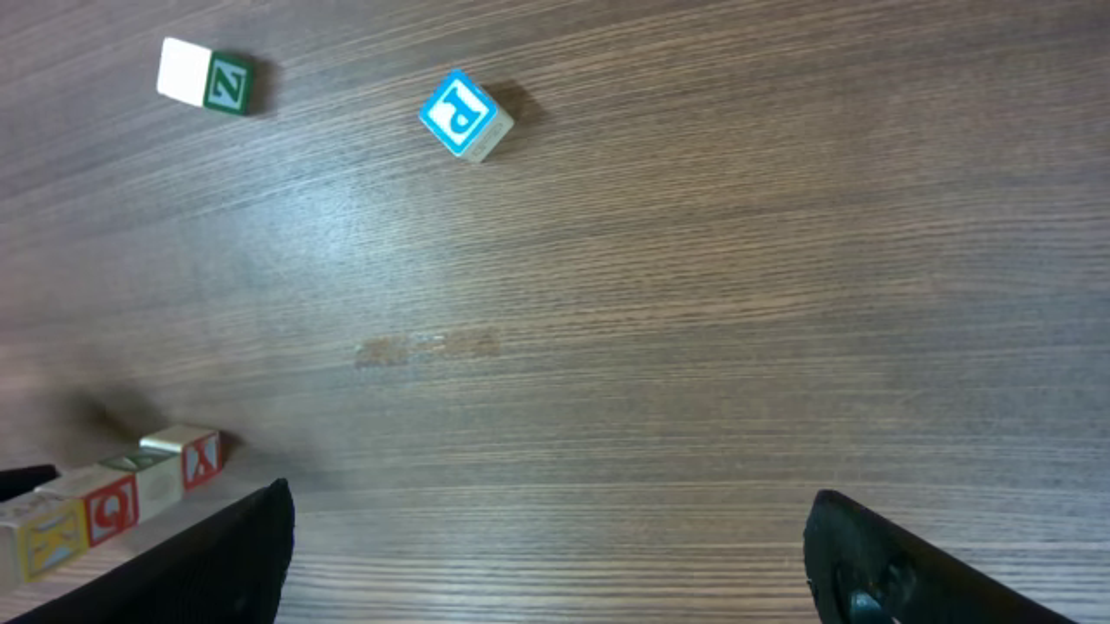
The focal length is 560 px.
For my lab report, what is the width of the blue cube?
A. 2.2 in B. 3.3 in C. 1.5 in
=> C
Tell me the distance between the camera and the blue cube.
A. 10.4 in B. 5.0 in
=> A
